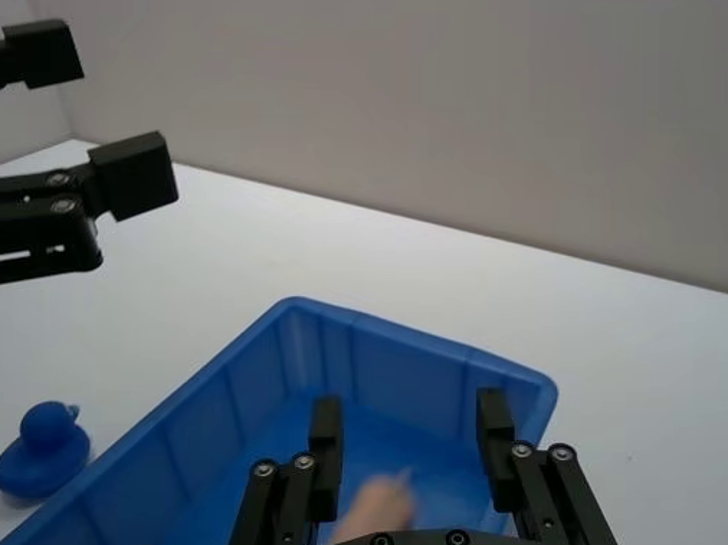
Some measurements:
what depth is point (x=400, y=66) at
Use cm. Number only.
53.2
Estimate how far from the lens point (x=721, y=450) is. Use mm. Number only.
342
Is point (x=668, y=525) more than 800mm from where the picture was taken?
nope
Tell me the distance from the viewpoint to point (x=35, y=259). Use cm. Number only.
13.3
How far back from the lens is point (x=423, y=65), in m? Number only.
0.520
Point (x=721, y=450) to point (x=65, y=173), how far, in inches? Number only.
15.1
